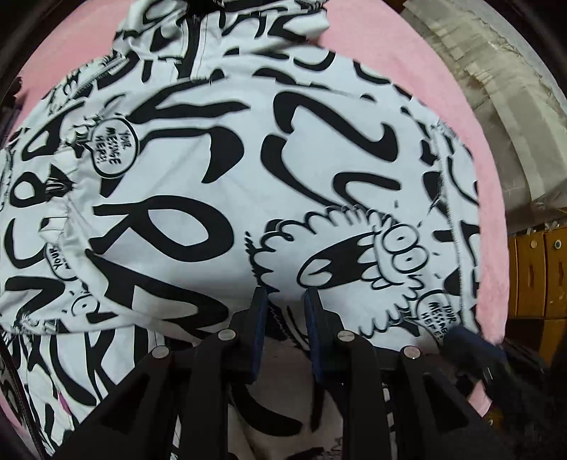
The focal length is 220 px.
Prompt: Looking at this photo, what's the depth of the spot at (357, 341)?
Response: 7.2 centimetres or so.

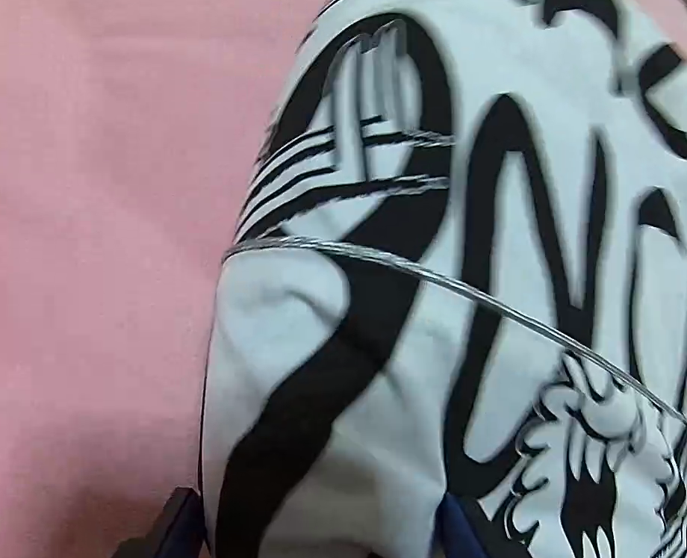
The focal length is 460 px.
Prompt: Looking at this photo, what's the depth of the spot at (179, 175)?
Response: 18.1 centimetres or so.

